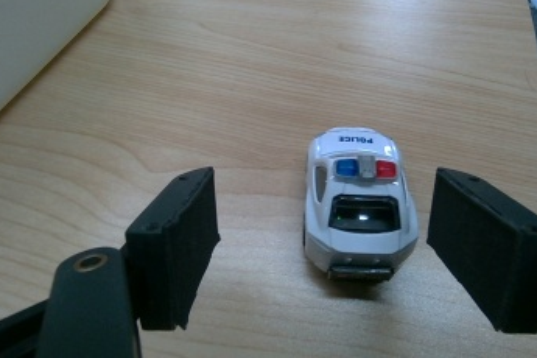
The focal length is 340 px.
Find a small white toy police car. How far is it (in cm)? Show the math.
Pixel: (360, 204)
Edges: (305, 203), (413, 203)
Span in pixels = 413 - 305 = 108 px
Physical span ~ 3.7 cm
Distance = focal length * physical span / span in pixels = 340 * 3.7 / 108 = 11.6 cm
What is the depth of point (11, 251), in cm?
14.0
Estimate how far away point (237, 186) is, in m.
0.15
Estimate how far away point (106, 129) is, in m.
0.17
